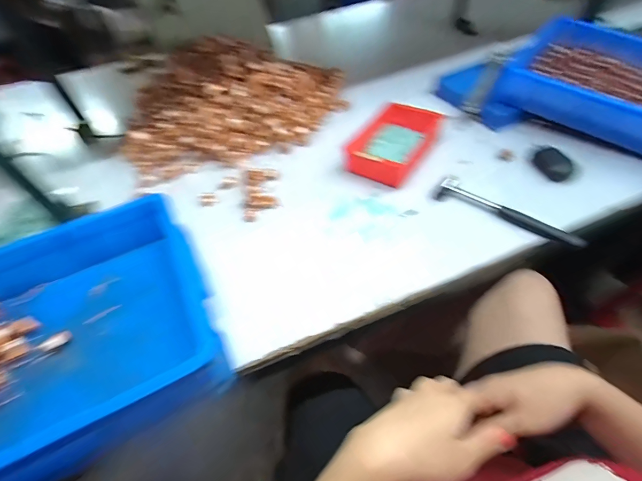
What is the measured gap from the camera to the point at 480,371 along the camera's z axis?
1.798ft

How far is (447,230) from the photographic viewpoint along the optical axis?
62.0cm

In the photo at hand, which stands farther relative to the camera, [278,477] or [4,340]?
[278,477]

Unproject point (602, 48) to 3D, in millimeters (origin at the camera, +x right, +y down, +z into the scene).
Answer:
(649, -444, 755)

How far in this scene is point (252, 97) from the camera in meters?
0.728

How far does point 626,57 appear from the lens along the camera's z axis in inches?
27.69

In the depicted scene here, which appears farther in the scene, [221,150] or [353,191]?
[221,150]

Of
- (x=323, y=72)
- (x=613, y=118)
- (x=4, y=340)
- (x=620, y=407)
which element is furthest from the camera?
(x=323, y=72)

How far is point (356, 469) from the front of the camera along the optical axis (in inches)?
10.10

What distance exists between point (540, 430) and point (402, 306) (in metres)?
0.208

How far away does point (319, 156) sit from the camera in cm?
75.4

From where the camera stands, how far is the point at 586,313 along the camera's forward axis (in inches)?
49.53

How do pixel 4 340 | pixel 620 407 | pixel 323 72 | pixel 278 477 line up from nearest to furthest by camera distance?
pixel 620 407
pixel 4 340
pixel 278 477
pixel 323 72

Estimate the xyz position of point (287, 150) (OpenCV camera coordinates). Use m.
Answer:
(-0.075, -0.205, 0.744)

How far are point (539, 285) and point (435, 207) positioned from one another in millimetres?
209

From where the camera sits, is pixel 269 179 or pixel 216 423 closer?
pixel 269 179

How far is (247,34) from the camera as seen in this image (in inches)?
40.84

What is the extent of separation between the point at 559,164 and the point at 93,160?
110.2cm

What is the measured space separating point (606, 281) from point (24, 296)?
159.4 centimetres

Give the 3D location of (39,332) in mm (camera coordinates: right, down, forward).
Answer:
(-402, 132, 471)

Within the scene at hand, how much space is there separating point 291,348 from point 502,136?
634 millimetres

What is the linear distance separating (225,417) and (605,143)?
114.4 cm

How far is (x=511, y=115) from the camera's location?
70.3 cm
